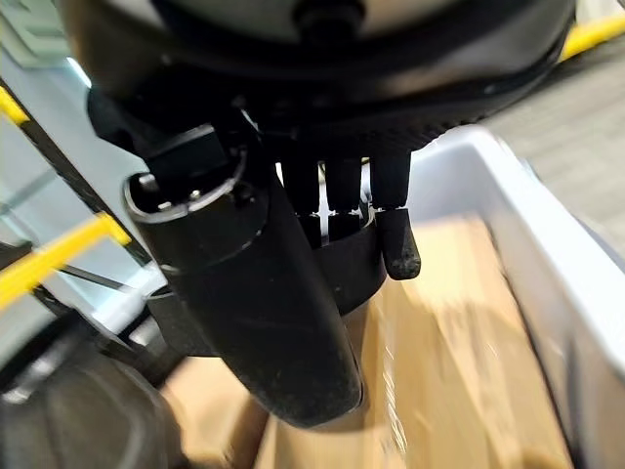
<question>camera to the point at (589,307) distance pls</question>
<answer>5 in.</answer>
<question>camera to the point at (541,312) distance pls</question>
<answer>7 in.</answer>
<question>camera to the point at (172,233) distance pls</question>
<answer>2 in.</answer>
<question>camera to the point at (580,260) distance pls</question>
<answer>6 in.</answer>
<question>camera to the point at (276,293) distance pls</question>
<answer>3 in.</answer>
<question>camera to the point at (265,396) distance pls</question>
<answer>3 in.</answer>
